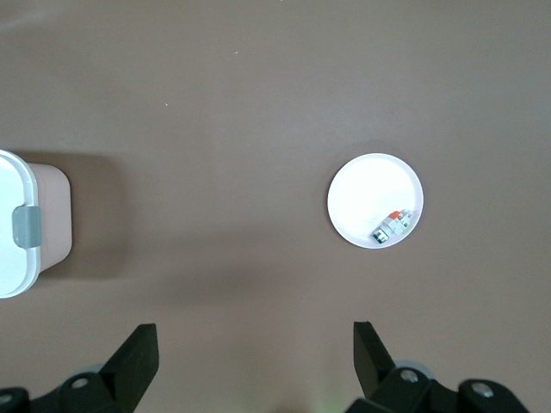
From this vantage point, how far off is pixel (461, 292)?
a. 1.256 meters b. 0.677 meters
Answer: b
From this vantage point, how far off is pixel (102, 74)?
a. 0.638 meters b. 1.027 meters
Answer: a
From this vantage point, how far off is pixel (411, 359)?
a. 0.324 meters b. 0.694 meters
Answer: b
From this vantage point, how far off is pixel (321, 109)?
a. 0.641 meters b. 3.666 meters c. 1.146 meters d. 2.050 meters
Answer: a
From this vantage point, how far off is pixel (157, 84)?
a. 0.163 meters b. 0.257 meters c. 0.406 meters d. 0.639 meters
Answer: d
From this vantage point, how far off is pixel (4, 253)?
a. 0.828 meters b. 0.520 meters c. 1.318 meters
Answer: b
